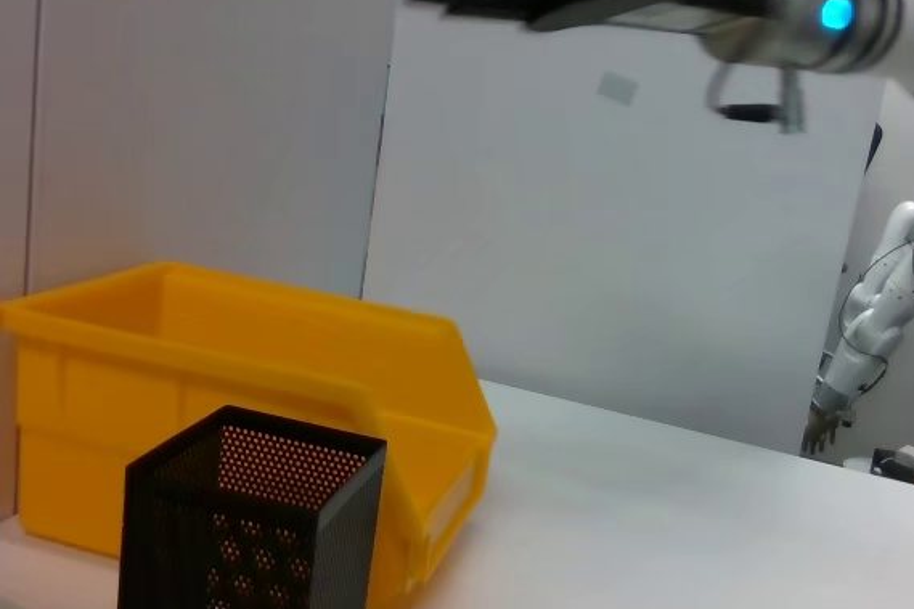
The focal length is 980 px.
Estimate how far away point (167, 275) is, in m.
0.57
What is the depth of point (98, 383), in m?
0.45
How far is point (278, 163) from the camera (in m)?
0.69
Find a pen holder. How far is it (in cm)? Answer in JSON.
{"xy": [249, 561], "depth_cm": 33.3}
